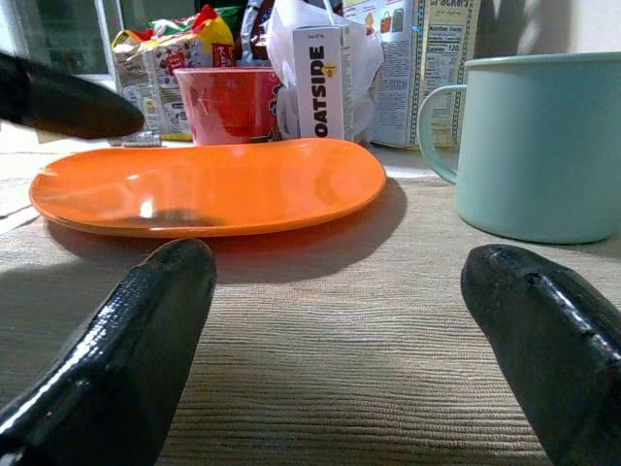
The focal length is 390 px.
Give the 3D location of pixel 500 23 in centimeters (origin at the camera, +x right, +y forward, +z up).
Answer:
(22.0, 45.4, 23.7)

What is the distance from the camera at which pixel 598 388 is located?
58mm

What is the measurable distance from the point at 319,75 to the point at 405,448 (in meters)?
0.326

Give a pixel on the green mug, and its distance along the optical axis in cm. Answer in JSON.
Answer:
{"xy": [543, 146], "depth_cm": 16.7}

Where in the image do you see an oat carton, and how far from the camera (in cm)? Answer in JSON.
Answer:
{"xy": [325, 82], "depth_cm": 35.4}

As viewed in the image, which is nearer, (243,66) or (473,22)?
(473,22)

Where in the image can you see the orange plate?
(209, 185)

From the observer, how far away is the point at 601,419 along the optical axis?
58 mm

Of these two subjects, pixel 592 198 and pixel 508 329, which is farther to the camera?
pixel 592 198

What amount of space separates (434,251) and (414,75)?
25.4 cm

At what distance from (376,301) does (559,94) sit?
11.2 centimetres

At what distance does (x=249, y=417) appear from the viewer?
0.300 feet

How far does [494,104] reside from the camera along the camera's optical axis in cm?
17.7

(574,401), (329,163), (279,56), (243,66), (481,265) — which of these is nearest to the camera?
(574,401)

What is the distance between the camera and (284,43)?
358mm

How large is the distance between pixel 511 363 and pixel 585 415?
0.81 inches

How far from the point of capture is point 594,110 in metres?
0.156

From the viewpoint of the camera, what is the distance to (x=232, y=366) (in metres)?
0.107

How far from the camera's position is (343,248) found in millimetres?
180

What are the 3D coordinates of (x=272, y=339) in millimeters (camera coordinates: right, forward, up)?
(-12, 118, -34)
